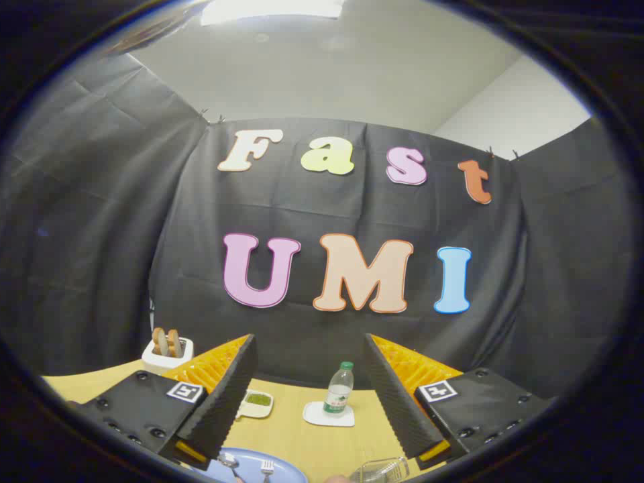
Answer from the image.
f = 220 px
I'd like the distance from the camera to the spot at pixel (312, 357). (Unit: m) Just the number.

0.680

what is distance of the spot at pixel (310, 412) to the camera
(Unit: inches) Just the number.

16.7

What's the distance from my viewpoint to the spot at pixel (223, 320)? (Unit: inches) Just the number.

28.6

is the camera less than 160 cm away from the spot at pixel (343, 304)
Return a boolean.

true

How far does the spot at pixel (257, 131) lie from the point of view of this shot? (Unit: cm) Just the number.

103.5

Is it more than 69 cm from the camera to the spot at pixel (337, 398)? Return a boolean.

false

